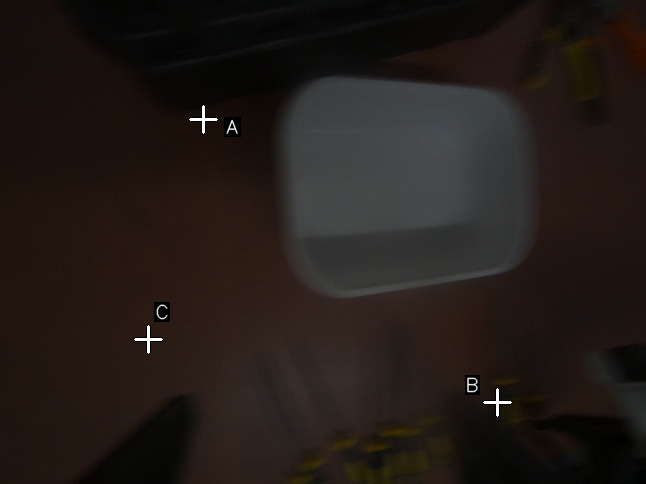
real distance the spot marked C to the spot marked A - 19 cm
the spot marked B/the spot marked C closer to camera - The spot marked C
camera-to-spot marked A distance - 25 cm
